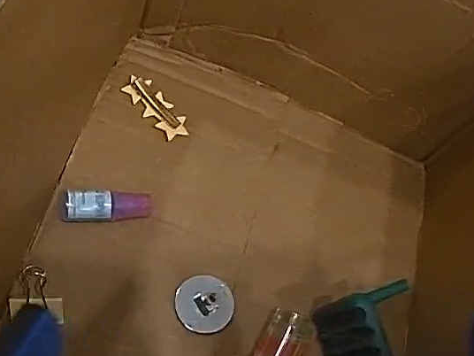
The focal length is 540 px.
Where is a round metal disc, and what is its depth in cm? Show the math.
Position in the image: (201, 301)
Edge pixels: (174, 304), (233, 304)
Apparent size = 233 - 174 = 59 px
Physical size: about 3.8 cm
Depth = focal length * physical size / apparent size = 540 * 3.8 / 59 = 34.8 cm
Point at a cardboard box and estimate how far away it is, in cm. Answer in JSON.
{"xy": [393, 102], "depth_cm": 40.3}
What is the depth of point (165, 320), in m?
0.320
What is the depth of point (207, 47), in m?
0.402
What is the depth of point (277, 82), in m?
0.414
